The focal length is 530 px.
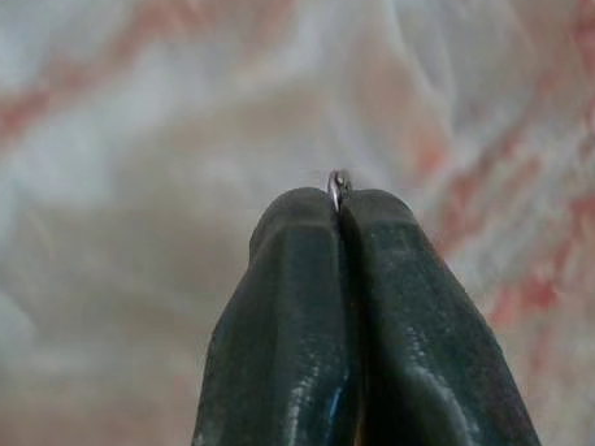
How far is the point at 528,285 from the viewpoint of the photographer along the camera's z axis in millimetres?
385

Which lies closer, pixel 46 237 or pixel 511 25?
pixel 46 237

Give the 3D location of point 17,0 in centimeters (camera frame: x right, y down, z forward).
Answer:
(-7.2, -5.7, 13.0)

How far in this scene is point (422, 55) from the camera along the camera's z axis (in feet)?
0.71

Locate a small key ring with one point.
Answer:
[338,183]

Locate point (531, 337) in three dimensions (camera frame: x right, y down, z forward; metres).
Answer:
(0.192, 0.093, 0.437)

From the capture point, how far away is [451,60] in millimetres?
228

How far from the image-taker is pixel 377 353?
0.06 m

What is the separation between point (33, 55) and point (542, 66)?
0.24 metres

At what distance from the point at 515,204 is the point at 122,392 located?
0.24m

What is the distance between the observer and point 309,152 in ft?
0.68

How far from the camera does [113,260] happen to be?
7.24 inches

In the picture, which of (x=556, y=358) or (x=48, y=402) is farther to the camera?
(x=556, y=358)

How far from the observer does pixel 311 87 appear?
19.3 centimetres

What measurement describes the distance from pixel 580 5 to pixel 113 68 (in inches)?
9.19

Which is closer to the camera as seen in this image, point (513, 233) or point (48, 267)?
point (48, 267)

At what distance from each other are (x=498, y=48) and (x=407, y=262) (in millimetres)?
211

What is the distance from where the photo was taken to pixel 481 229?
31.1 cm
